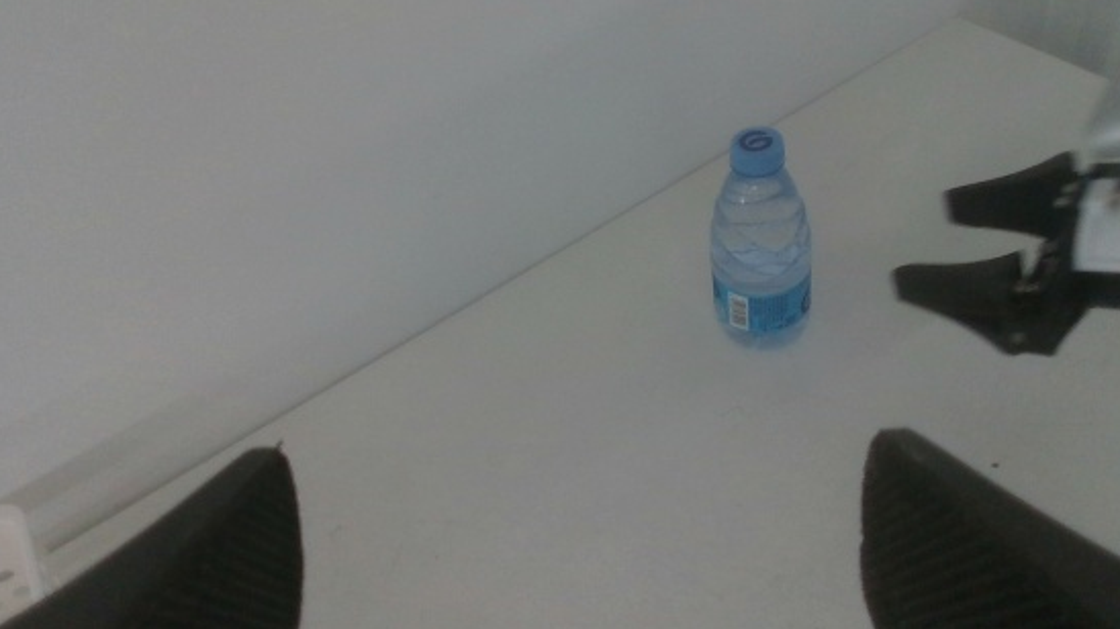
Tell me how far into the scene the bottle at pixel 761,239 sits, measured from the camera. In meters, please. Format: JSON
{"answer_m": 0.572}
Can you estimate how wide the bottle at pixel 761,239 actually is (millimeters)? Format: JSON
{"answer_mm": 64}
